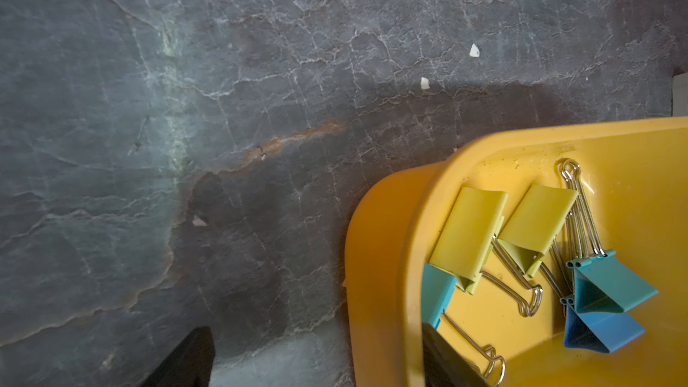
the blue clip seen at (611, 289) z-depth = 17 centimetres
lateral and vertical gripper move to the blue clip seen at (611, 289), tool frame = right 19 centimetres / down 5 centimetres
